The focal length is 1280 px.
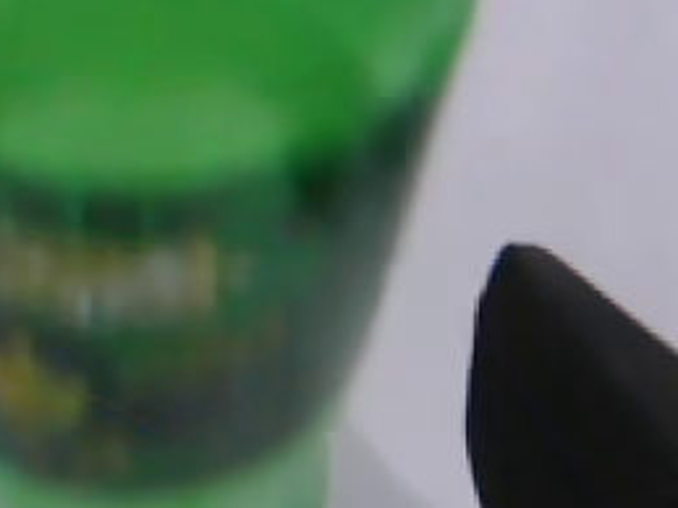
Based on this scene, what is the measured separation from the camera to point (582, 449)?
102mm

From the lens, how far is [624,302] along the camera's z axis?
243 millimetres

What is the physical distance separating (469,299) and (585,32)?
70 mm

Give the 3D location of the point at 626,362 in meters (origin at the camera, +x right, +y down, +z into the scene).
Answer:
(0.021, 0.008, 0.101)

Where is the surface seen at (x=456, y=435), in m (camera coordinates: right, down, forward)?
(0.019, 0.030, 0.226)

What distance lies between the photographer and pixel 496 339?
11.8 cm

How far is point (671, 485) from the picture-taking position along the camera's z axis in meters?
0.088

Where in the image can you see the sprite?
[132, 32]

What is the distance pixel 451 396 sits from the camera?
23.0cm

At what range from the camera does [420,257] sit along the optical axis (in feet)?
0.796

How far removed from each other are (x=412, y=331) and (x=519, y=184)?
0.128 feet

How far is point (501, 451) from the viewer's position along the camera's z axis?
4.71 inches

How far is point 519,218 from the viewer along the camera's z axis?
24.9 cm
